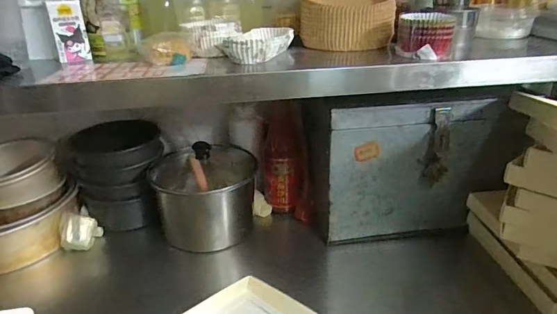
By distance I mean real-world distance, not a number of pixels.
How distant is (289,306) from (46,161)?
503 millimetres

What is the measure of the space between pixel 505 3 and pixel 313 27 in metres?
0.407

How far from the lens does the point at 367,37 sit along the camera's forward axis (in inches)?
23.80

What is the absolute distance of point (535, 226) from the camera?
0.541 meters

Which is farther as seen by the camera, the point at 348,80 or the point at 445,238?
the point at 445,238

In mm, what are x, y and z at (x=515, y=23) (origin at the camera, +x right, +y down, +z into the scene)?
(398, -223, 673)

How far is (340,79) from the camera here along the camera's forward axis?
0.552 m

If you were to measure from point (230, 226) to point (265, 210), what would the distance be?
9.5 cm

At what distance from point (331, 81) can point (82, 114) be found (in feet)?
1.747

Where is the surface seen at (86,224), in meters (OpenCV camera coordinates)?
(-0.325, 0.114, 0.680)

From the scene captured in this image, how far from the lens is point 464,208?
686 millimetres

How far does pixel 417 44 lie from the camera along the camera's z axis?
0.549m

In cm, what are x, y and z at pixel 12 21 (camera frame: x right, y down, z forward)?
(-38.6, -19.7, 58.1)

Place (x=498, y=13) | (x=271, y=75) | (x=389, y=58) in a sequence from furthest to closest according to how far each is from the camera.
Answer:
1. (x=498, y=13)
2. (x=389, y=58)
3. (x=271, y=75)

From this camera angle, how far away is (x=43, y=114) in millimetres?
764

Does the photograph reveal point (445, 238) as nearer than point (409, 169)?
No

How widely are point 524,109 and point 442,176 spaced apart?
157 millimetres

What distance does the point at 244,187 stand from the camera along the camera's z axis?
0.712 metres

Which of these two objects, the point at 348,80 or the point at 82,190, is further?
the point at 82,190

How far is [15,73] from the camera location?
561mm

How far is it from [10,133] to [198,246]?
1.535ft

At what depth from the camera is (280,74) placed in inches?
21.31

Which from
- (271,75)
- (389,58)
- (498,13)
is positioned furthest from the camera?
(498,13)
